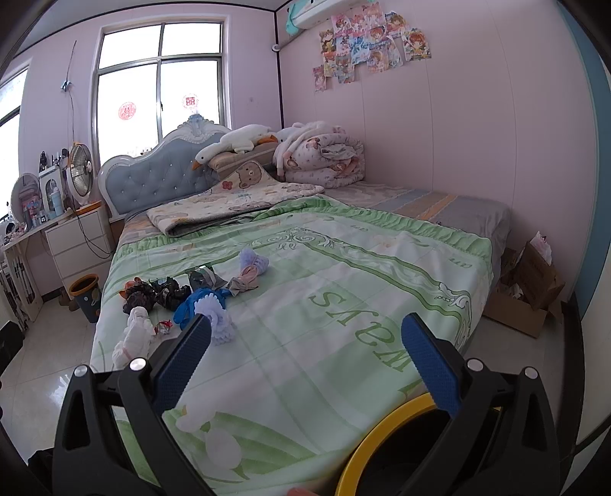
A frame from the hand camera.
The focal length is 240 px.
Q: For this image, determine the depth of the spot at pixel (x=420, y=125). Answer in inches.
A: It's about 53.2 in away.
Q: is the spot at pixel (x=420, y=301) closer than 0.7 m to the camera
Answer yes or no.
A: yes
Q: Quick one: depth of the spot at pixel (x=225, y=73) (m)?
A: Depth: 1.952 m.
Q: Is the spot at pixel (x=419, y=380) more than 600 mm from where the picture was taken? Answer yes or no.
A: no
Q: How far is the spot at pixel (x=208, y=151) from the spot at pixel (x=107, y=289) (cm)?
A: It's about 158.7 cm.
